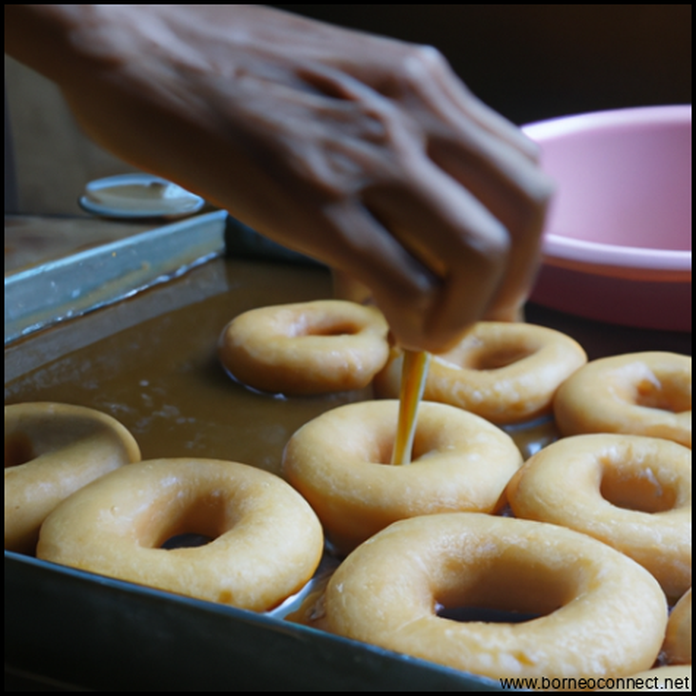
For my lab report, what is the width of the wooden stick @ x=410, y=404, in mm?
About 6mm across.
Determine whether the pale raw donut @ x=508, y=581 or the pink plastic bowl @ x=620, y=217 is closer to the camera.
The closer one is the pale raw donut.
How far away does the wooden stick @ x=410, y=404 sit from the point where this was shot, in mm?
It's about 416mm away.
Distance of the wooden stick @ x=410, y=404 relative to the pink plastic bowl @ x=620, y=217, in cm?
About 25.6cm.
